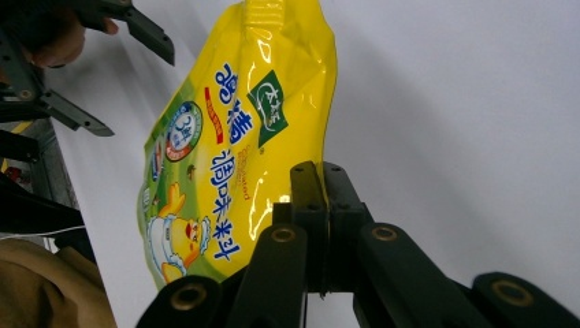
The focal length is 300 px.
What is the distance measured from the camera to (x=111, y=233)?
25.4 cm

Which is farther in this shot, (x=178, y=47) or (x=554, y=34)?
(x=178, y=47)

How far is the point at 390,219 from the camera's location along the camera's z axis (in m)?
0.188

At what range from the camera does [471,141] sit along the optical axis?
0.604 ft

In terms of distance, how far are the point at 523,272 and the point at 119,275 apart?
280mm

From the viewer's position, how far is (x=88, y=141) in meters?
0.286

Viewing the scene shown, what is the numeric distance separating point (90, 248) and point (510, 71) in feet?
1.482

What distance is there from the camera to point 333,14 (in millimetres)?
236

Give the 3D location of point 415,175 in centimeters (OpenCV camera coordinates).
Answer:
(8.0, 0.7, 19.0)

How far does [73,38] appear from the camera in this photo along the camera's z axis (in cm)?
23.0

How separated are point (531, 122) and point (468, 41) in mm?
66

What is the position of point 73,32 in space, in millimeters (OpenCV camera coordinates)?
(-168, -102, 228)

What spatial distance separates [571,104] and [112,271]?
0.341 meters

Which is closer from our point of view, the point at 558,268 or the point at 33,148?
the point at 558,268

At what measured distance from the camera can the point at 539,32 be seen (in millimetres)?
186

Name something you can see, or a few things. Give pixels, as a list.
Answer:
- pouch (226,157)

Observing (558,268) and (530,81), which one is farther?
(530,81)

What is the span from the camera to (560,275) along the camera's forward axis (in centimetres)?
15.6
